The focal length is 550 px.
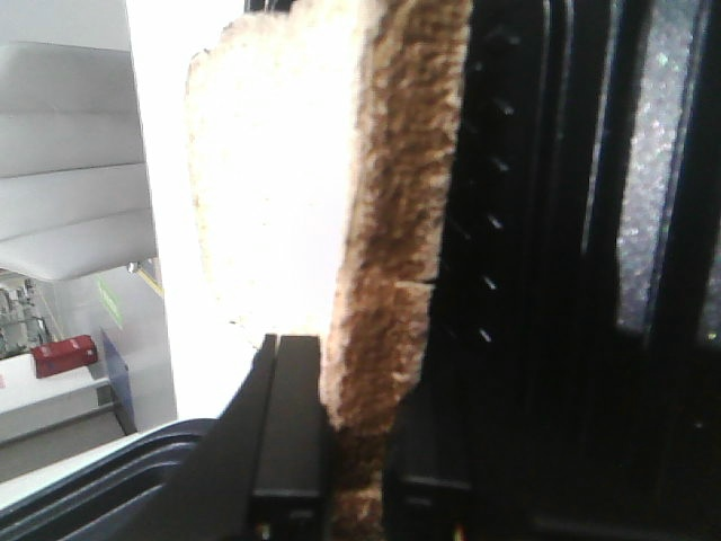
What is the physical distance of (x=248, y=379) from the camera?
93 millimetres

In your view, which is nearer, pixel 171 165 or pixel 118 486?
pixel 118 486

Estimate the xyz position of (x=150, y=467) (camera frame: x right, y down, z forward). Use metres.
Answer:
(-0.068, 0.071, 0.179)

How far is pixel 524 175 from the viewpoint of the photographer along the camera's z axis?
0.347 ft

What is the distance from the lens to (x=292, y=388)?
0.091 meters

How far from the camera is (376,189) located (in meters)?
0.079

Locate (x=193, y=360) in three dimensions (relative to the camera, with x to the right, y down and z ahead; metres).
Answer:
(-0.145, 0.099, 0.478)

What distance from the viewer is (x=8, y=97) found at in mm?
1126

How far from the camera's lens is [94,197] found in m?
1.248

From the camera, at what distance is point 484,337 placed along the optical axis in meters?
0.123

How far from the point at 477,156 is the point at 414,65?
0.146ft

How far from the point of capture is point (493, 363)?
12.2 cm

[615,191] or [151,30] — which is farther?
[151,30]

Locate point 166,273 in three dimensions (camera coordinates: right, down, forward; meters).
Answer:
(-0.173, 0.025, 0.492)

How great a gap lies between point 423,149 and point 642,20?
3.7cm

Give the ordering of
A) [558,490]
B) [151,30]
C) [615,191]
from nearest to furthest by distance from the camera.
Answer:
[558,490] < [615,191] < [151,30]

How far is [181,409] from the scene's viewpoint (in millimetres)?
535

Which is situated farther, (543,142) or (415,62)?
(543,142)

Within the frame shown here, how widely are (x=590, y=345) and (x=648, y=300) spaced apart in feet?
0.049

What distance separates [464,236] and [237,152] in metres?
0.065

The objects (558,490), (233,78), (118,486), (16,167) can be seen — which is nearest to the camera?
(558,490)

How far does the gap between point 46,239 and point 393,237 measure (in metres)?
1.285

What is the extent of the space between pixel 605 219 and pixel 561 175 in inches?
0.44
